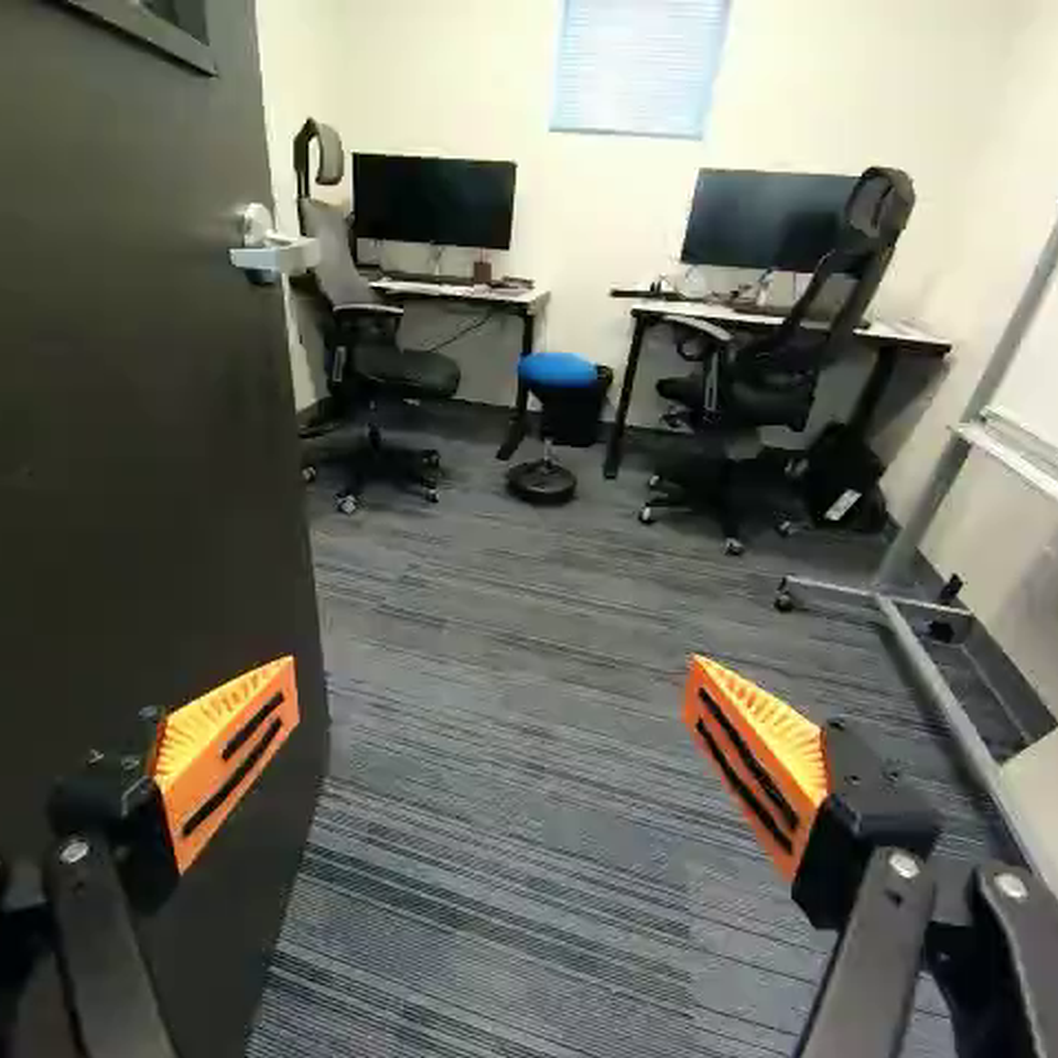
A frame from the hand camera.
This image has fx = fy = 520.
The length of the monitor at (408, 199) is about 0.79 m.
